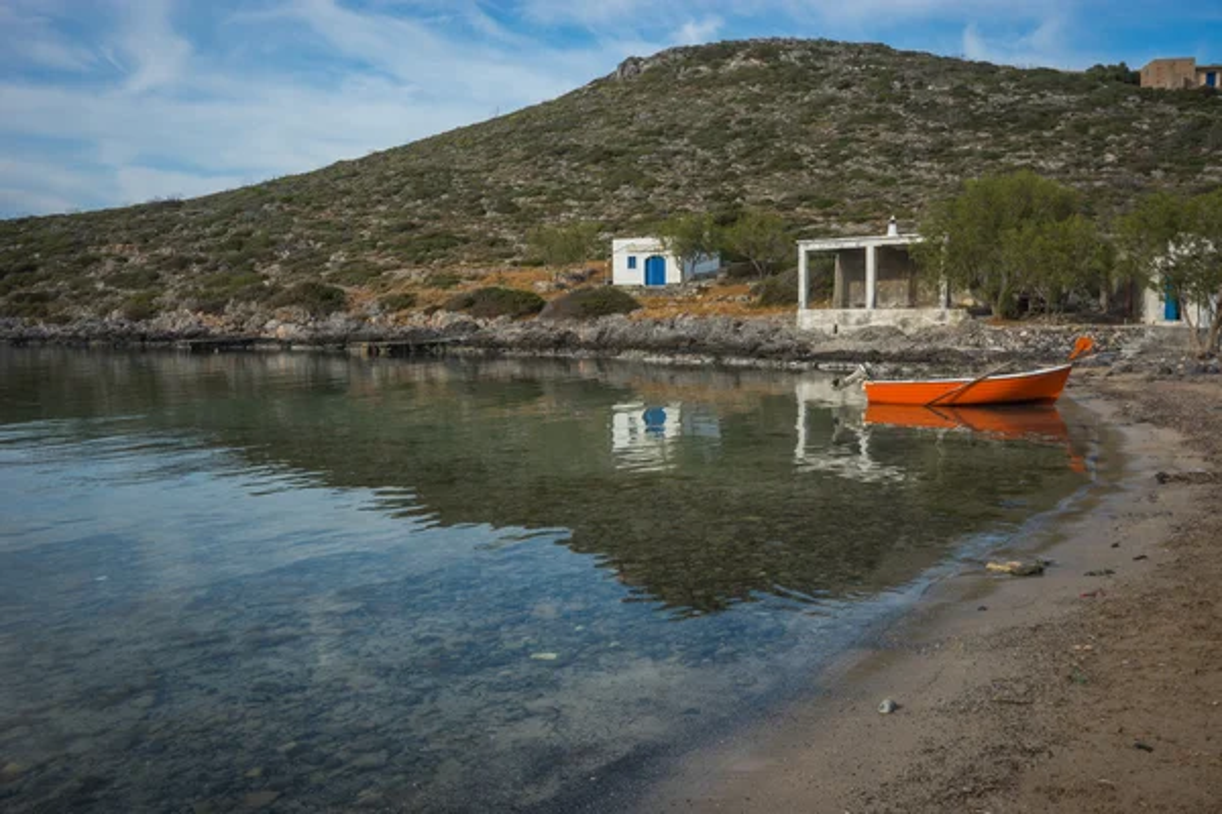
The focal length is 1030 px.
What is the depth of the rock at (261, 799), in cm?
677.3
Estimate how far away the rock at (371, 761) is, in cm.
730.5
